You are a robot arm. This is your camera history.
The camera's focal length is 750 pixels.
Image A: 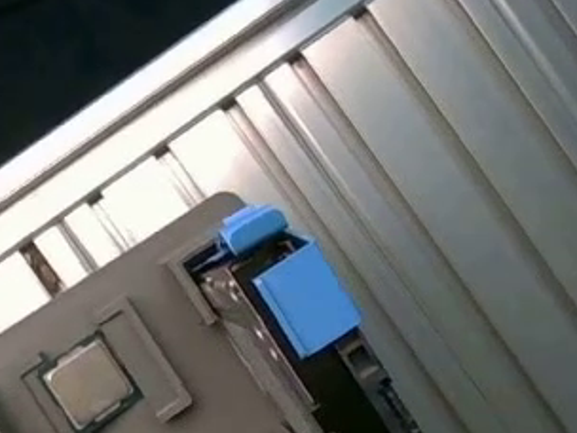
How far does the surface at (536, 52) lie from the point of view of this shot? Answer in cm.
40.0
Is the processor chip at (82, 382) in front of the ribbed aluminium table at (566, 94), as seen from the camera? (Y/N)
Y.
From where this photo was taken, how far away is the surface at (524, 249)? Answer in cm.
38.9
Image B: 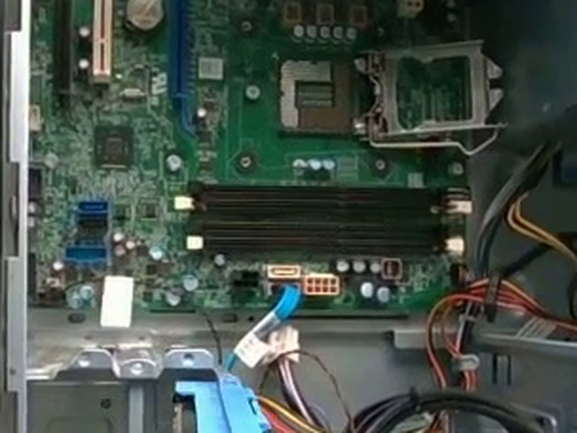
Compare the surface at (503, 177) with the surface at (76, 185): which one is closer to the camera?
surface at (76, 185)
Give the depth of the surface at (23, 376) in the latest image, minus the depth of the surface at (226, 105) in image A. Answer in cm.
-13.8
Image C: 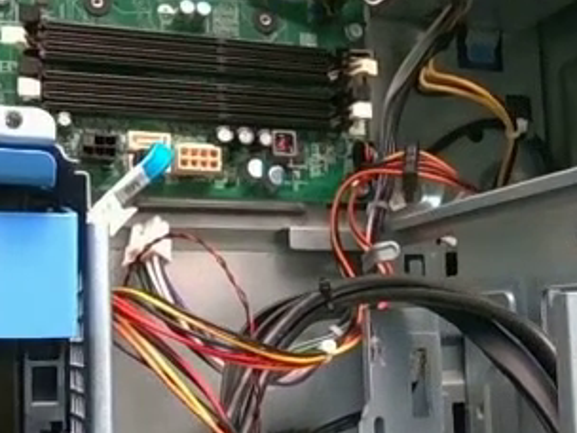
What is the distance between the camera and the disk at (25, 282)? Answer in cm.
14.7
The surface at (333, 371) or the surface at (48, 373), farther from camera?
surface at (333, 371)
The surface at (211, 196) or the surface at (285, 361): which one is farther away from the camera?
surface at (211, 196)
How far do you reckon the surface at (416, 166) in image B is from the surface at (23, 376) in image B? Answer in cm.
26.3
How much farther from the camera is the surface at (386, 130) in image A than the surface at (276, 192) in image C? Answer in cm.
5.6
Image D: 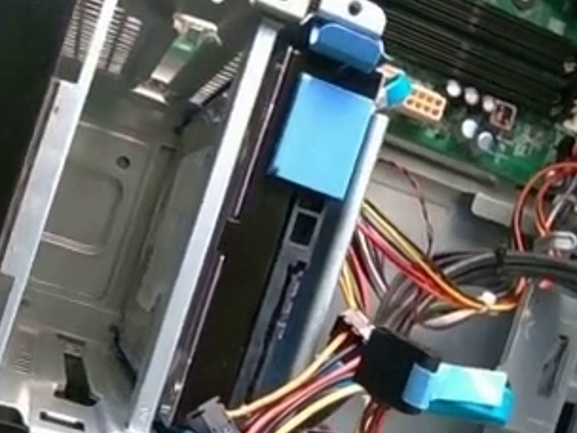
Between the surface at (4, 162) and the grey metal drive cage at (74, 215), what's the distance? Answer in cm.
17.2
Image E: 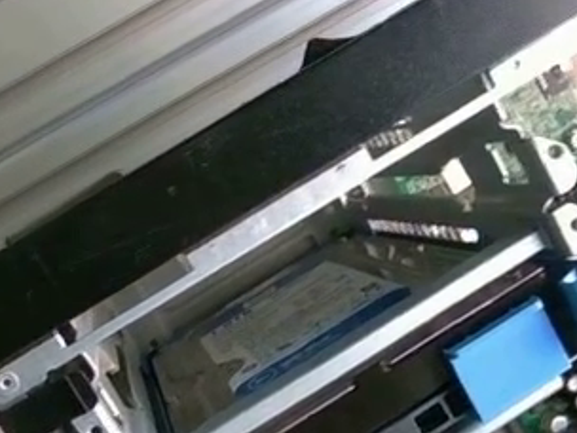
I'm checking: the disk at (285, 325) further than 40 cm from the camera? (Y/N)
N.
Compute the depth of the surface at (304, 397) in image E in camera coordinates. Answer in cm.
17.8
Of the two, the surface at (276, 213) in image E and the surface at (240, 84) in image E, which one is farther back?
surface at (240, 84) in image E
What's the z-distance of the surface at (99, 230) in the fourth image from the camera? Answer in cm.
32.1
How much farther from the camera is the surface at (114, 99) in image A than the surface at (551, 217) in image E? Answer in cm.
17.5
